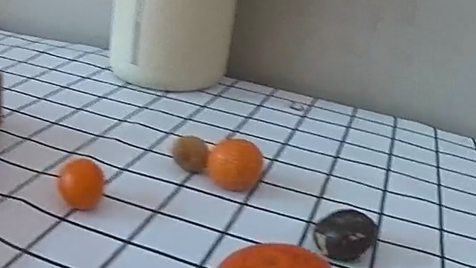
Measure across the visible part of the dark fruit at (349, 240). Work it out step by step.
Actual span ≈ 3.4 cm
Edges: (329, 213), (362, 257)
Apparent span = √((362 - 329)² + (257 - 213)²) = 55 px
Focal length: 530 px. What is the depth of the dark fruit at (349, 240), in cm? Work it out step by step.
Depth = focal length · actual span / apparent span = 530 · 3.4 / 55 = 32.8 cm
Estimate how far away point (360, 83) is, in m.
0.614
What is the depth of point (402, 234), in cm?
36.9
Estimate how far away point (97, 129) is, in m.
0.440
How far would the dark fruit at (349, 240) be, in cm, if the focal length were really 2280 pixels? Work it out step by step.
Depth = focal length · actual span / apparent span = 2280 · 3.4 / 55 = 140.9 cm
